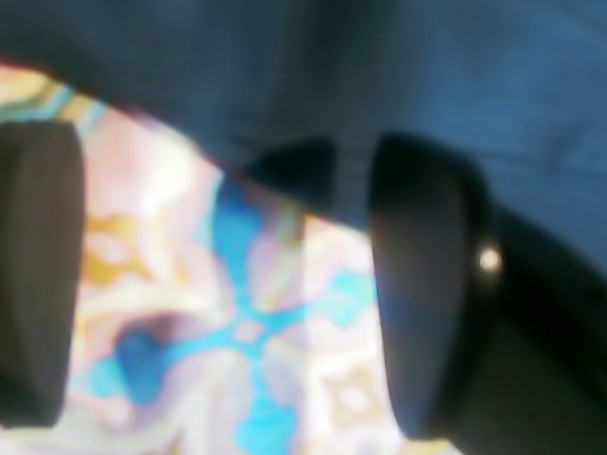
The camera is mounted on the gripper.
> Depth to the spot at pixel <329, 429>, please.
15.0 centimetres
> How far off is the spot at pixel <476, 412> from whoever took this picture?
8.9 centimetres
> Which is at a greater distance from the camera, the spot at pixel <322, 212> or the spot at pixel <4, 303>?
the spot at pixel <322, 212>
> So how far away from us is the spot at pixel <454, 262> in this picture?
8.6 centimetres
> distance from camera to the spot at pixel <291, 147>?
13.1 centimetres
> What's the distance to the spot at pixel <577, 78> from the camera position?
15.7 centimetres
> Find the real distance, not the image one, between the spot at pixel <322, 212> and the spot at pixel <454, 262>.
5.8 centimetres
